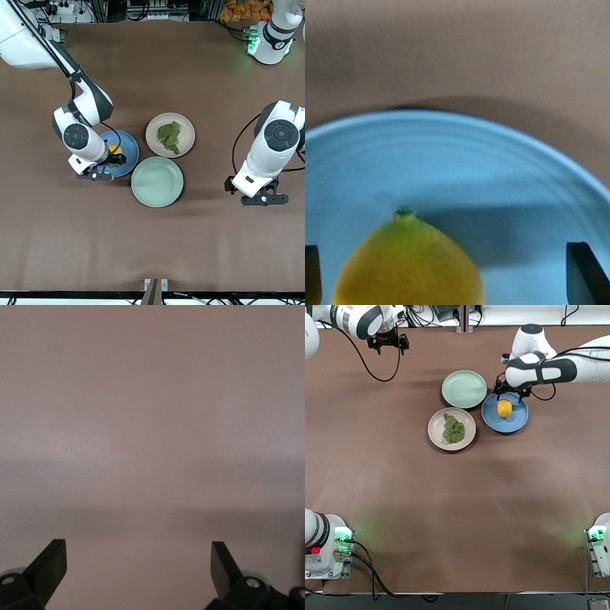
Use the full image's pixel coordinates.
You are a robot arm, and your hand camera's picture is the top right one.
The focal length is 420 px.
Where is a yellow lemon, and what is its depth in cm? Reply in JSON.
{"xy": [410, 289], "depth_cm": 13.7}
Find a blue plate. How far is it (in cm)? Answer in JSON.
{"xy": [556, 192], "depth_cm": 16.6}
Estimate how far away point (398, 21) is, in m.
0.168
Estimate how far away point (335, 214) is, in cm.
18.1
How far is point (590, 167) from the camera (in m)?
0.178
